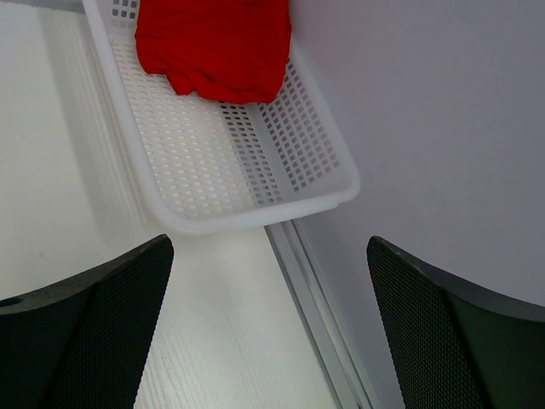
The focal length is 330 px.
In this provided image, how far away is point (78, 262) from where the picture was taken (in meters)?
0.306

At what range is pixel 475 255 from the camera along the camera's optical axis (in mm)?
331

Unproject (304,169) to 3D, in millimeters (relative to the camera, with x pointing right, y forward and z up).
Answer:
(41, 451, 46)

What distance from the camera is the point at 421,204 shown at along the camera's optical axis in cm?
36.6

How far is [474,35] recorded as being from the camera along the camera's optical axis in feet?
0.978

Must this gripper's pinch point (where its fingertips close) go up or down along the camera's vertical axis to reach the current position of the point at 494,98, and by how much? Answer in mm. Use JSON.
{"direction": "up", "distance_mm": 113}

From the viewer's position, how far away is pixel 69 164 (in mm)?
338

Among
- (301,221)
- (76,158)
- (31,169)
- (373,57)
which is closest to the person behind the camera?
(31,169)

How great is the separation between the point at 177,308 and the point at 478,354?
12.06 inches

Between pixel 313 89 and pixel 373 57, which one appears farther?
pixel 313 89

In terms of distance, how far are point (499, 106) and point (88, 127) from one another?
1.350 feet

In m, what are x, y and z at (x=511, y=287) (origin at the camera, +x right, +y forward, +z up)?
(0.225, 0.312, -0.079)

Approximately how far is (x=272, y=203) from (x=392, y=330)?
1.088 feet

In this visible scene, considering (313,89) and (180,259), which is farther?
(313,89)

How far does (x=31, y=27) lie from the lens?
0.380 meters

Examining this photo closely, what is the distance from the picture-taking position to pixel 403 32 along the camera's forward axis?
1.139 ft

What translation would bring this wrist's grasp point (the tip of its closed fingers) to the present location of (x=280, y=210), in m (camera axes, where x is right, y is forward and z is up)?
(0.009, 0.169, 0.012)

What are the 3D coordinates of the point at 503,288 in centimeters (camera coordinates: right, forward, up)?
(22.1, 31.7, -8.1)

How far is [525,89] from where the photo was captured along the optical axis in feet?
0.907

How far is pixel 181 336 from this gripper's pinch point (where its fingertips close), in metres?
0.225

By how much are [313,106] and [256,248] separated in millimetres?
199

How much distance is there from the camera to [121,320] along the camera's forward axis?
10.1 cm

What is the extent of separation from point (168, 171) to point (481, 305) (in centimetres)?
35.9

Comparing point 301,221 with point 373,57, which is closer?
point 373,57

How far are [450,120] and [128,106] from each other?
301 mm

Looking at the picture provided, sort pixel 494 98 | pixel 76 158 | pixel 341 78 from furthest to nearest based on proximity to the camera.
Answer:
pixel 341 78 > pixel 76 158 > pixel 494 98

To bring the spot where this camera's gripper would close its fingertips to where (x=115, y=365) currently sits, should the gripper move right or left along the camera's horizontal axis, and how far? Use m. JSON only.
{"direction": "left", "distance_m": 0.044}
